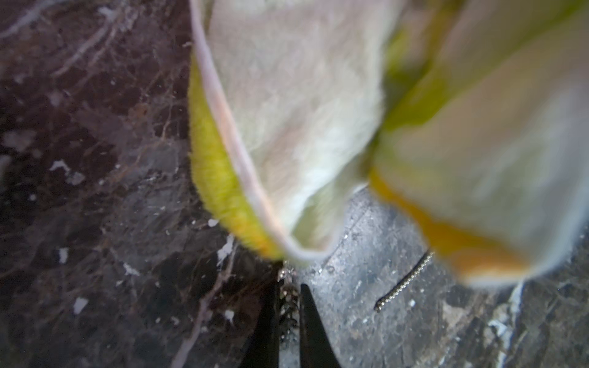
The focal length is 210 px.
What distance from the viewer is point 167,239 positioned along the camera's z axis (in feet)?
0.298

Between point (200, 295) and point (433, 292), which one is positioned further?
point (433, 292)

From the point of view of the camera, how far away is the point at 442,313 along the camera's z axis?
116mm

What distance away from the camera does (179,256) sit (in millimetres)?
92

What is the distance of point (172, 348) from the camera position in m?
0.091

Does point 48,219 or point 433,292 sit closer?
point 48,219

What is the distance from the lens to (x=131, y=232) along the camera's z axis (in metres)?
0.088

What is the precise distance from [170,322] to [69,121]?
0.296 ft

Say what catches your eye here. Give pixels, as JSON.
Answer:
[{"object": "watch band", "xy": [288, 303]}]

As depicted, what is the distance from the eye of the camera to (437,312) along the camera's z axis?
0.115 metres

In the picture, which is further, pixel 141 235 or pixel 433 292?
pixel 433 292

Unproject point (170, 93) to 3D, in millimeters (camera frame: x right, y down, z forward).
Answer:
(-53, -35, 92)

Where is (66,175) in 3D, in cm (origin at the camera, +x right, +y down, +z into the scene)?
(-9.1, -0.1, 8.4)

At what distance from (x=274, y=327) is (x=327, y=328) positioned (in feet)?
0.158

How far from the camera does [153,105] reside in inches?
3.57

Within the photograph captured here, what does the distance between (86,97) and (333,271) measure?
13.2 centimetres

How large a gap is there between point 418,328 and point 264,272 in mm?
91

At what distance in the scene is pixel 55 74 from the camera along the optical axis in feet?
0.277
